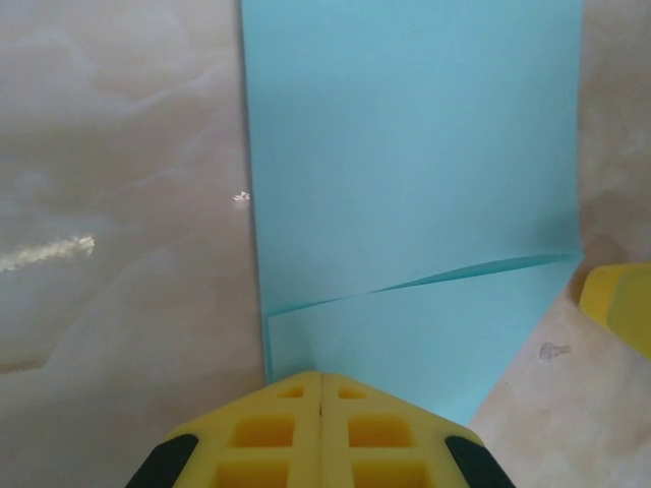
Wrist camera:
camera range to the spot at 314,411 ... 7.2 cm
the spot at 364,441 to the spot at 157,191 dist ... 6.3 cm
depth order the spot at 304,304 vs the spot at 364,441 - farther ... the spot at 304,304
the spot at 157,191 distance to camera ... 8.1 cm
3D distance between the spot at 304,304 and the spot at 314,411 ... 2.8 cm
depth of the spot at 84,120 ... 7.5 cm
